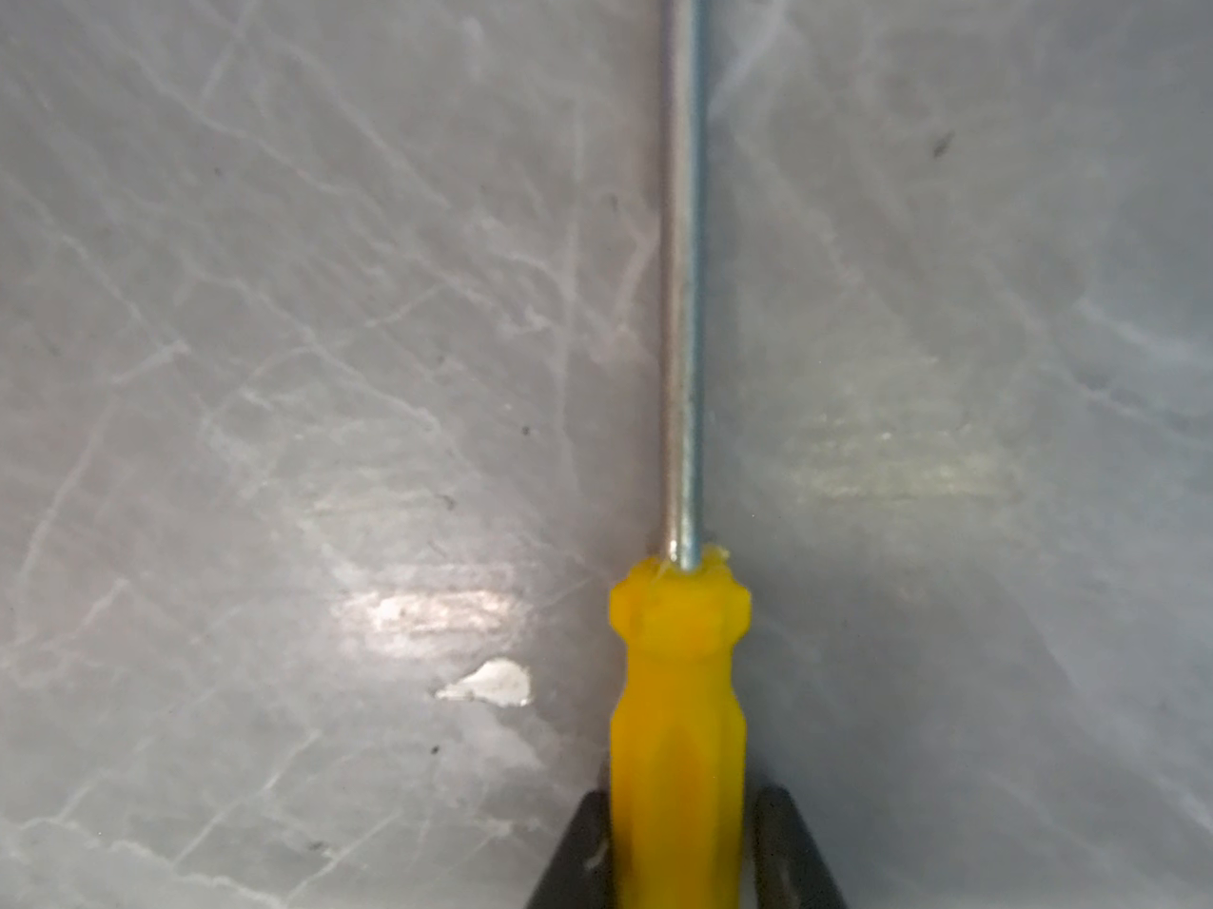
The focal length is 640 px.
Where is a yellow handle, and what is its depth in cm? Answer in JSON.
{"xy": [677, 614], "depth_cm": 7.7}
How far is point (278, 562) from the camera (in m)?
0.09
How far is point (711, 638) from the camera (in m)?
0.08
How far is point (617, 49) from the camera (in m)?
0.07
